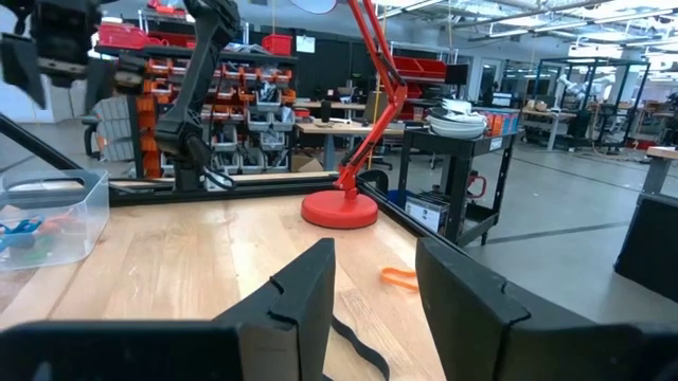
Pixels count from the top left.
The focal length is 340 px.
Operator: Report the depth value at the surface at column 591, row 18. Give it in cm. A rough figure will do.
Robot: 531 centimeters
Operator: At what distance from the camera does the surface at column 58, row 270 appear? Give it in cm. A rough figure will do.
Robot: 43 centimeters
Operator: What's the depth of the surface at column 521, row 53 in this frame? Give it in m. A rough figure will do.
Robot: 5.59 meters
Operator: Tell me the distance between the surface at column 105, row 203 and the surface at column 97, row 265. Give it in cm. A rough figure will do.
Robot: 15 centimeters
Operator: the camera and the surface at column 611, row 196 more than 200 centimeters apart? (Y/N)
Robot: Y
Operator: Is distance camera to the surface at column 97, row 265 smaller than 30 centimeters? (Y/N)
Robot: N
